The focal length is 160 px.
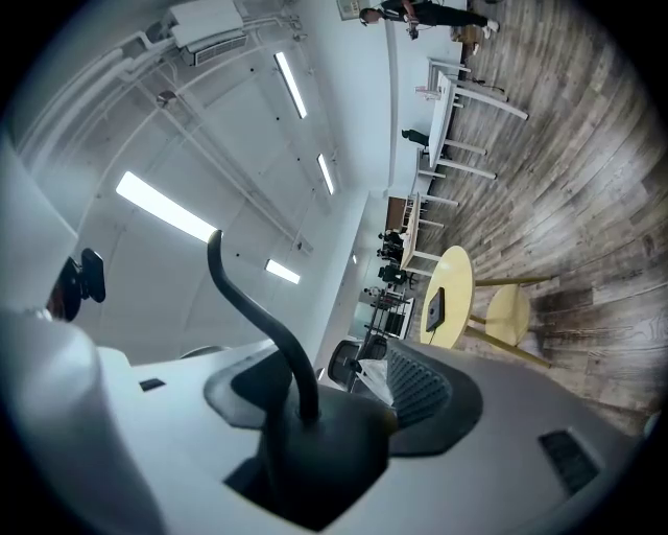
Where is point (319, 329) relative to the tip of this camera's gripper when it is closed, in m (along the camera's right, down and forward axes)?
(-0.476, 1.939, 4.592)

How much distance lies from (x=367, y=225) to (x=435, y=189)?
2982 millimetres

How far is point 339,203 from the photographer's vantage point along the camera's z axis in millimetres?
5708

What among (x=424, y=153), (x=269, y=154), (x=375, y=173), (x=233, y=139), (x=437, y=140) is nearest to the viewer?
(x=437, y=140)

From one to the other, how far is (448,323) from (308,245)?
15.713 ft

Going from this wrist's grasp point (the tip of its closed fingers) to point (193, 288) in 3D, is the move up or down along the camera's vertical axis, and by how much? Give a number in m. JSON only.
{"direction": "down", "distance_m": 0.356}

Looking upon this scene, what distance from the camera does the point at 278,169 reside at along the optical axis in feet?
10.225

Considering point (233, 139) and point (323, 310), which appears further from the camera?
point (323, 310)

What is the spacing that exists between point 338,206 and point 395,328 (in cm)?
497.1

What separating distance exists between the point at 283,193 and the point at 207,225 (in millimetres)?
2418

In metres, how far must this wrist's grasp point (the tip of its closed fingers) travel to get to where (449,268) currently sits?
0.944

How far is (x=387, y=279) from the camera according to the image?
4.870 metres

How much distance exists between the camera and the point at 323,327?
15.405 feet

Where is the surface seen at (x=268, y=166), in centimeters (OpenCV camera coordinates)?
(-139.3, -207.1, 284.1)

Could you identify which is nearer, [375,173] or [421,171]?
[421,171]

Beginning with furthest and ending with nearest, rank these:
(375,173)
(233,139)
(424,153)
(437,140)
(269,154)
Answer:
(375,173)
(424,153)
(269,154)
(233,139)
(437,140)

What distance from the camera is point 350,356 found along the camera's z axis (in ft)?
3.417

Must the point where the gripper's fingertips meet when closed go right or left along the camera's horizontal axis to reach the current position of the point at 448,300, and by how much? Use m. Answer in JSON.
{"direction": "right", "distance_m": 0.582}

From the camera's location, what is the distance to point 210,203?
2094 millimetres

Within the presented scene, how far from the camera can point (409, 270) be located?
9.609 ft

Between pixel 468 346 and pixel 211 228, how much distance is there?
125.87 inches

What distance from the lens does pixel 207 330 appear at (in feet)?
8.534

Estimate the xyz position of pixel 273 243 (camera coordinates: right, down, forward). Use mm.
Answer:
(-1590, -563, 3909)

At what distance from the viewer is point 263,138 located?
2.433m

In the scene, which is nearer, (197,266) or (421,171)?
(197,266)

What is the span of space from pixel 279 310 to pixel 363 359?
14.269 feet

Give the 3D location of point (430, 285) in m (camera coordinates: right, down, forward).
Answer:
(0.697, 0.147, 1.051)
